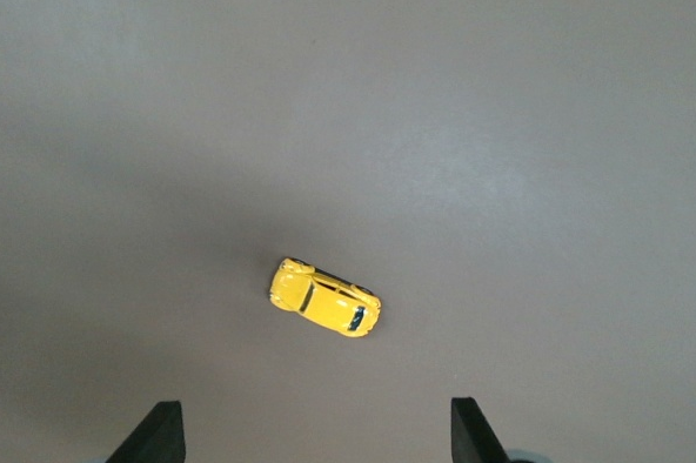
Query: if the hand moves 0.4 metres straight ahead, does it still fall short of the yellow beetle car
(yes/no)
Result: No
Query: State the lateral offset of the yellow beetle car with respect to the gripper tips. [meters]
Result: Close to 0.005 metres to the right.
